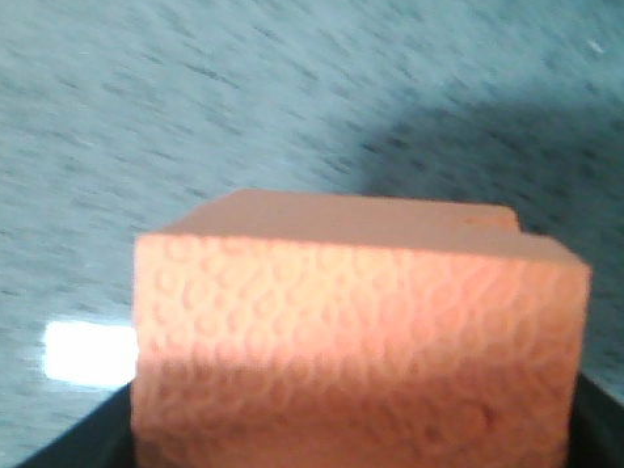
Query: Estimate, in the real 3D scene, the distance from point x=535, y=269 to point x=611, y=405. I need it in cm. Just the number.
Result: 2.5
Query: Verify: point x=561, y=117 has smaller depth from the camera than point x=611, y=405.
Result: no
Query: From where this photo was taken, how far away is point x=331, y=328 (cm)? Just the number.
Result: 8.2
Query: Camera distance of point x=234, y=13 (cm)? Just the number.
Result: 17.8
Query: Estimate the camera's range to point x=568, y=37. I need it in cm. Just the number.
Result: 16.3
